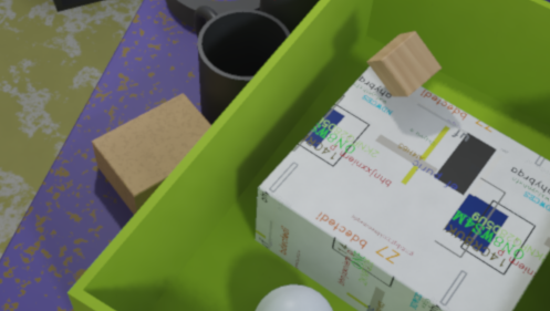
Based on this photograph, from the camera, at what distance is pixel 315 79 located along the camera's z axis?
0.665 m

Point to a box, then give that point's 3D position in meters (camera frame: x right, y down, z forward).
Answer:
[417, 218], at (0.096, 0.043, 0.543)

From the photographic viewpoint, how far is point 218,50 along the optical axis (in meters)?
0.667

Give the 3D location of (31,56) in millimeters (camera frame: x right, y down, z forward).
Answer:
(-556, -225, 1883)

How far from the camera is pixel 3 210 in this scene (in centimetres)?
165.3

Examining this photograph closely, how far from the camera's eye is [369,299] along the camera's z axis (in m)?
0.561

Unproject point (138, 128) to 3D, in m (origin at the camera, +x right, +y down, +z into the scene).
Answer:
(-0.104, -0.020, 0.627)

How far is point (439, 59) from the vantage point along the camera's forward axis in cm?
70.8

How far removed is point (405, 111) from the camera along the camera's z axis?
595 millimetres

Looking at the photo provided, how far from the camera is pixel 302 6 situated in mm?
640

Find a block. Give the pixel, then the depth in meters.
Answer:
(404,64), 0.569 meters

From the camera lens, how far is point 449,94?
0.704m
